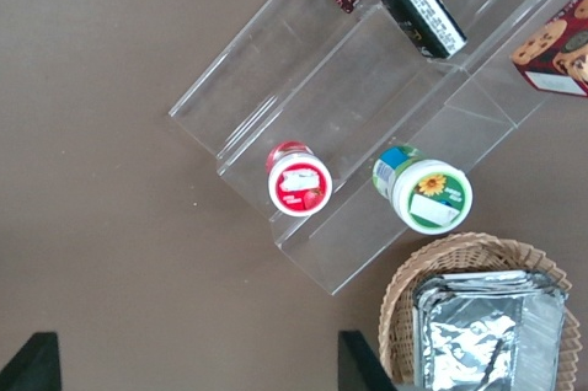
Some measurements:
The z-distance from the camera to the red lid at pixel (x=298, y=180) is 0.412 m.
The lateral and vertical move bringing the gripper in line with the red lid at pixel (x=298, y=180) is 0.067 m right and 0.013 m up.
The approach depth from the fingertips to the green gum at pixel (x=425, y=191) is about 0.198 m.
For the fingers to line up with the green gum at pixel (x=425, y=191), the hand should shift 0.152 m right.
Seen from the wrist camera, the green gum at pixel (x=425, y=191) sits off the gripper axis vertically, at 0.014 m up.
